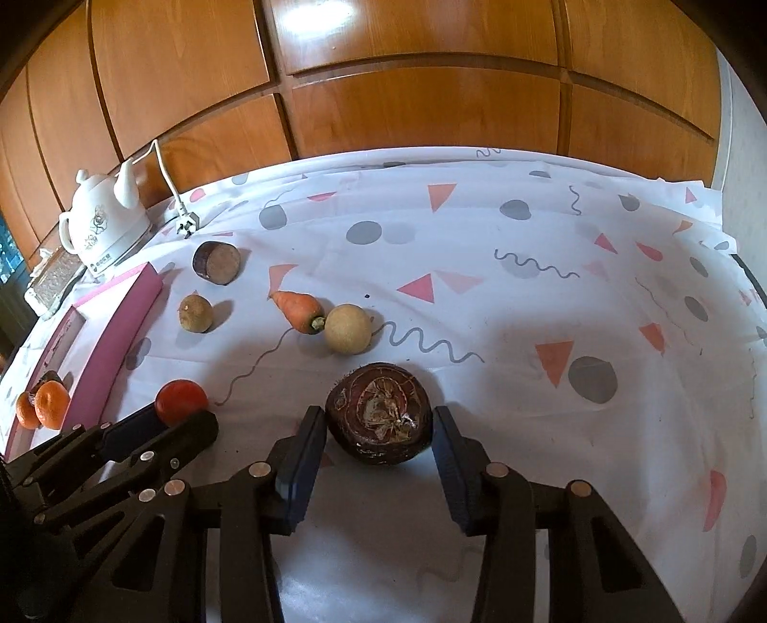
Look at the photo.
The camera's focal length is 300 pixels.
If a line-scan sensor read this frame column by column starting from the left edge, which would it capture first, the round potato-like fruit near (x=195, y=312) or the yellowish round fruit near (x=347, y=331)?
the round potato-like fruit
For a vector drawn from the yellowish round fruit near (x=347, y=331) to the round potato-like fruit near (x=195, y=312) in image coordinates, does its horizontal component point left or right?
left
